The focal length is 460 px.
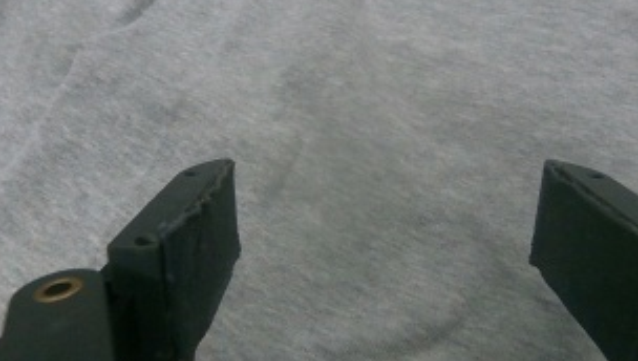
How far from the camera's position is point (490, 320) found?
0.115 m

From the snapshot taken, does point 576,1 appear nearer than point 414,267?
No

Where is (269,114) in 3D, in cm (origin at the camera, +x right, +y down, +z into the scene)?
(-1.6, -2.2, 15.1)

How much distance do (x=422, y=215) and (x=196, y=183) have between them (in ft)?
0.227

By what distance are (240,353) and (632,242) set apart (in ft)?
0.302

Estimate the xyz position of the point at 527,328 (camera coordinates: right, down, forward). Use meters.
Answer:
(0.052, 0.037, 0.113)

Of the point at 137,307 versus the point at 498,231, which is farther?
the point at 498,231

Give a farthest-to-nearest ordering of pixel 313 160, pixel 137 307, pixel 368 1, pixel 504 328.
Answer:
1. pixel 368 1
2. pixel 313 160
3. pixel 504 328
4. pixel 137 307

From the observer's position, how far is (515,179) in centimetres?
13.1

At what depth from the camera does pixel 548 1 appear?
0.159 metres

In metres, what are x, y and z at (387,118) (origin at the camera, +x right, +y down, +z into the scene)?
(0.022, -0.020, 0.145)

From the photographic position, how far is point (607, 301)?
73 millimetres

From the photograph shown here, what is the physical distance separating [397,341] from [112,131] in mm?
113

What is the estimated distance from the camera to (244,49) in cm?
16.5

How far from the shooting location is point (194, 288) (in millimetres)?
76

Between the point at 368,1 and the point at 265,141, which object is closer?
the point at 265,141

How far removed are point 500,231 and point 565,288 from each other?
0.041 meters

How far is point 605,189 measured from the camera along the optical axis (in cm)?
7.8

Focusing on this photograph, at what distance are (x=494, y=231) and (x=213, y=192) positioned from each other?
80mm

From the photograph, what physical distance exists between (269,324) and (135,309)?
58 millimetres

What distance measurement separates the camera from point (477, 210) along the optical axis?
12.8cm

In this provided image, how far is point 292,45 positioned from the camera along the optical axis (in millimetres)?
163

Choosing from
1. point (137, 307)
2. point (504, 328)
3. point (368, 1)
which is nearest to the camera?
point (137, 307)
